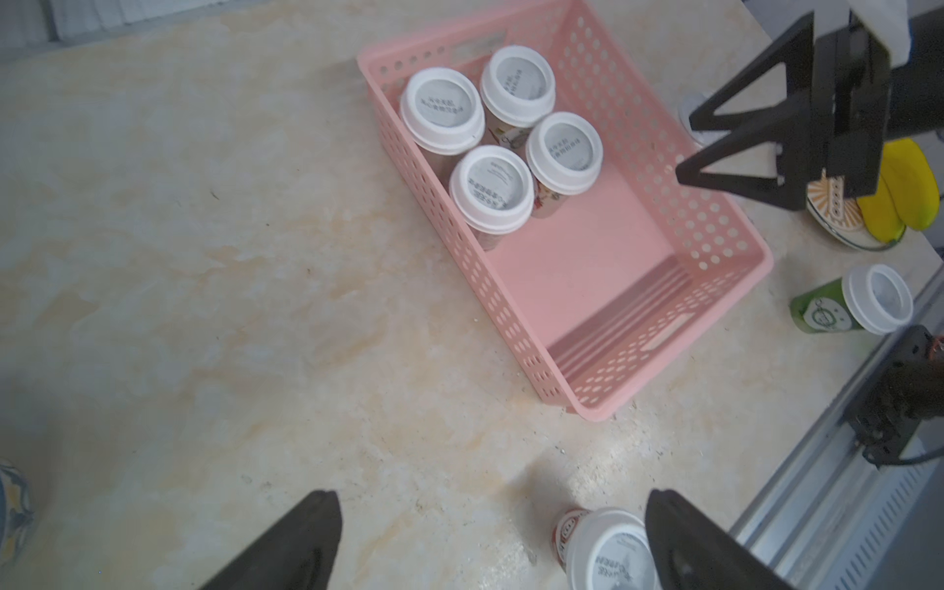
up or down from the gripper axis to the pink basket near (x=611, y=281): down
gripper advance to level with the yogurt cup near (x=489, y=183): 23.3 cm
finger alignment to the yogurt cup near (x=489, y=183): right by 0.8 cm / up by 5.0 cm
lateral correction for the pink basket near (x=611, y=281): right
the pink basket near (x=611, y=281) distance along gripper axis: 26.9 cm
